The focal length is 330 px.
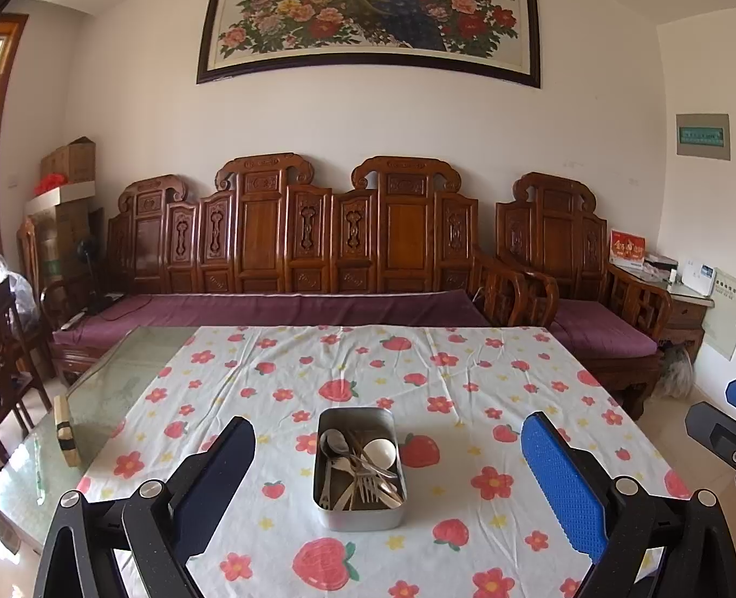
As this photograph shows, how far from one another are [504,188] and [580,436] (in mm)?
1364

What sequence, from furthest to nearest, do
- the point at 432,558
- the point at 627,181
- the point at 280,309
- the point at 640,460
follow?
the point at 627,181 > the point at 280,309 > the point at 640,460 > the point at 432,558

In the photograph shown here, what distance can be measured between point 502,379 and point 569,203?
1306 mm

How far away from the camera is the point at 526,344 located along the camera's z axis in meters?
0.860

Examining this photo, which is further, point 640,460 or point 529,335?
point 529,335

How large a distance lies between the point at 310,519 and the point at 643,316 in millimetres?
1626

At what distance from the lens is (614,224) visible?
5.097 feet

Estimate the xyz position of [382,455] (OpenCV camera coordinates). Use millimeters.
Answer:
(20, 241, 474)

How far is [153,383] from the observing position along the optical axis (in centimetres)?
65.9

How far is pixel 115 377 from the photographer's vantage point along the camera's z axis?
0.665m

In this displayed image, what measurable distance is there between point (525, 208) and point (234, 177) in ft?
4.841

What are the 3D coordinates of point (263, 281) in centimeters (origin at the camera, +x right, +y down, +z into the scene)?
(-51.2, -9.1, 158.0)

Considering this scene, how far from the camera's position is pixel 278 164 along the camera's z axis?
4.906ft

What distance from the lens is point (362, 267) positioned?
1.569 meters

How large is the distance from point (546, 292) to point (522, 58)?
127.1 centimetres

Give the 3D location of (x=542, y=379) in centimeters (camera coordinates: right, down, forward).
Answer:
(41.4, 18.6, 69.6)

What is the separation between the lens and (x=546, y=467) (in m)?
0.084

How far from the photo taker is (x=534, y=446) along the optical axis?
9.4 centimetres

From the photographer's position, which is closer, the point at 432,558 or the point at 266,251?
the point at 432,558

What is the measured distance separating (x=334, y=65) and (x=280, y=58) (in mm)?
282

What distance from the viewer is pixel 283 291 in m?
1.580

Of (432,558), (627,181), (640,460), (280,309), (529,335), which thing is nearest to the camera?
(432,558)

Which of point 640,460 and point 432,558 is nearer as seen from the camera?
point 432,558
